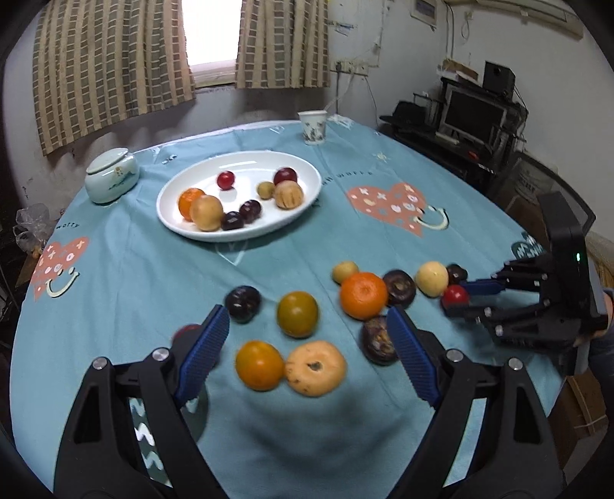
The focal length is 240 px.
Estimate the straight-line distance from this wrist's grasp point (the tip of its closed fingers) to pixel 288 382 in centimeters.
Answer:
7.1

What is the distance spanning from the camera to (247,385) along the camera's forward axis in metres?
0.148

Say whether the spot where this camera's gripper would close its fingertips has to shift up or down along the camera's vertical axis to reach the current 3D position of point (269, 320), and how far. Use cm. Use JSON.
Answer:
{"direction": "down", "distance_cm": 3.7}

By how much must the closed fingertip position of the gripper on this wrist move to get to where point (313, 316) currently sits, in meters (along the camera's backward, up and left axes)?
(-0.056, -0.025, -0.006)

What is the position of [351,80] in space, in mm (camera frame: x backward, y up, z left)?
(-1094, 926, -253)

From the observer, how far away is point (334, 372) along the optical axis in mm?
151

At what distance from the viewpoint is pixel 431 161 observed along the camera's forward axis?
0.518 meters

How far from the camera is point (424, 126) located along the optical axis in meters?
1.113

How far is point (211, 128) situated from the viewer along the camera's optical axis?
1.001m

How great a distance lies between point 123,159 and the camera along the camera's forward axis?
0.352 meters

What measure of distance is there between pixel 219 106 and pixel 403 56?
115.9 centimetres

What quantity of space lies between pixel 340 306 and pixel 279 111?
1.159 metres

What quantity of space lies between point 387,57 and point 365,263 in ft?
4.751

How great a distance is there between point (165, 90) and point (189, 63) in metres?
0.198

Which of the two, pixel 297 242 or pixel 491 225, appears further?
pixel 491 225

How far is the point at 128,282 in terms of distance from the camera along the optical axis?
0.219 m

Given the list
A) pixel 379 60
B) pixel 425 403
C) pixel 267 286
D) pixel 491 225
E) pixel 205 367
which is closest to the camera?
pixel 205 367

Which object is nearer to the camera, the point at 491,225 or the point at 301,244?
the point at 301,244

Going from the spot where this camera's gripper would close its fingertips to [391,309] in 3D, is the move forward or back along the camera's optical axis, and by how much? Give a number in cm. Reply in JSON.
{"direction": "back", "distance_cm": 2.4}

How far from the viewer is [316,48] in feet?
2.670

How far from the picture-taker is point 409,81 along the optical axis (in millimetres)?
1167

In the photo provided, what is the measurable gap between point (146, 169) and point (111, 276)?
1.093 ft

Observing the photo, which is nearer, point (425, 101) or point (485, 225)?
point (485, 225)

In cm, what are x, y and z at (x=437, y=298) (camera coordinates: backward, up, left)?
(-23.0, -6.2, -14.5)

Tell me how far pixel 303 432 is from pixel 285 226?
0.783 feet

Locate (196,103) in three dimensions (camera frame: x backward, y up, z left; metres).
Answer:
(-0.887, 0.664, 0.526)

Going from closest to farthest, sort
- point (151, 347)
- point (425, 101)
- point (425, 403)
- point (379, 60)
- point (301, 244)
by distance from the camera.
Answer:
point (425, 403) → point (151, 347) → point (301, 244) → point (379, 60) → point (425, 101)
